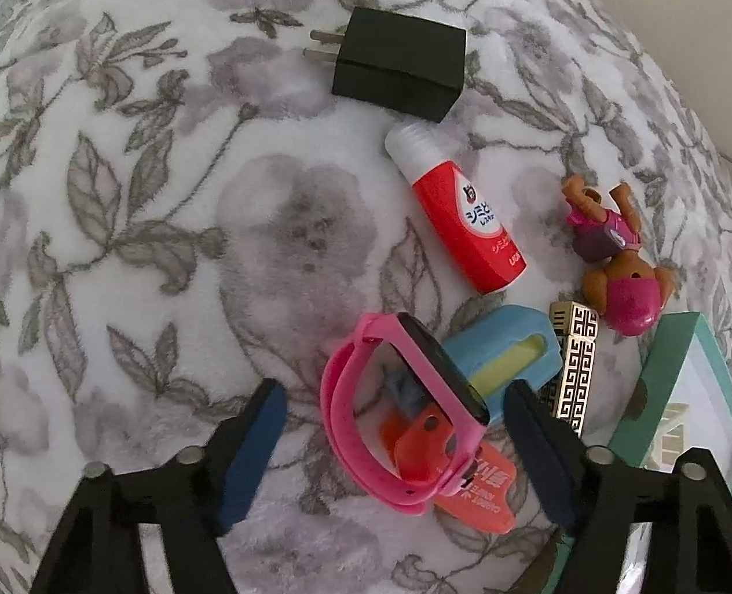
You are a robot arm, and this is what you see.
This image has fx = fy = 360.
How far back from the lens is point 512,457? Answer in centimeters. 14.3
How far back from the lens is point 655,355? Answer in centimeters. 16.1
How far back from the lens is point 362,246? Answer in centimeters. 13.5
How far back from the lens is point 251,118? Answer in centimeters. 12.9
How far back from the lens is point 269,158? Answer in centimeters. 12.9
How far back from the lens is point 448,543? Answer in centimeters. 13.4
